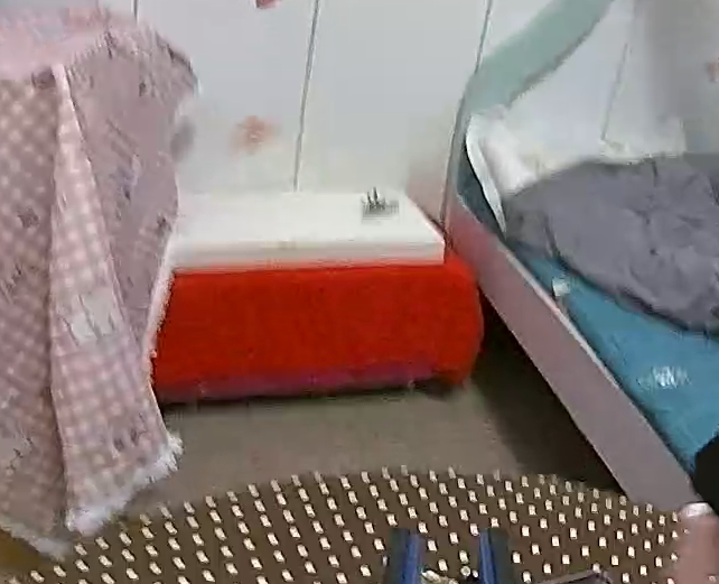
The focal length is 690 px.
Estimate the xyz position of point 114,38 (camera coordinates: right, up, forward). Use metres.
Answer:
(-0.399, 0.413, 1.019)

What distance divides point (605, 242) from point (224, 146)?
0.861m

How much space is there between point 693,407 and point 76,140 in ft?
3.004

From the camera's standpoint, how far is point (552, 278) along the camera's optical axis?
1.270 metres

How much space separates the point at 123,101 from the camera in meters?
1.071

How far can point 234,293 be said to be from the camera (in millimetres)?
1332

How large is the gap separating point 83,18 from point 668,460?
1.220 meters

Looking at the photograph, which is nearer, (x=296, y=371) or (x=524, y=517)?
(x=524, y=517)

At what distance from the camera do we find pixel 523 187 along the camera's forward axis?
142.7cm

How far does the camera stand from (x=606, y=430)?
1.055 m

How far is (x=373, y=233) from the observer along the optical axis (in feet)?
4.742

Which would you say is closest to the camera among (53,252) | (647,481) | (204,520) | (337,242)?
(204,520)

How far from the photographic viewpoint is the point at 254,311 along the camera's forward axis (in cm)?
136.1

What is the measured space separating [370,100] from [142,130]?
60.1 cm

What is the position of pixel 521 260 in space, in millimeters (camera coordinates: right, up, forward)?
(322, 66, 1365)

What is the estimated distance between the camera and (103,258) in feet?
2.607

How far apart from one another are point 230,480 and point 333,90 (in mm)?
880

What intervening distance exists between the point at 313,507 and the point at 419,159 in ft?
4.638

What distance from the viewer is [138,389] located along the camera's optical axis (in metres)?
0.863

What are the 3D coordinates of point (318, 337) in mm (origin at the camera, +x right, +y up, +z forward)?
(-84, -93, 1424)

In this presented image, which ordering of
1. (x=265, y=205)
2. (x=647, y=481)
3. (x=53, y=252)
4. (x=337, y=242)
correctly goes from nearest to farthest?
(x=53, y=252) → (x=647, y=481) → (x=337, y=242) → (x=265, y=205)

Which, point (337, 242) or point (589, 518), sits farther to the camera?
point (337, 242)
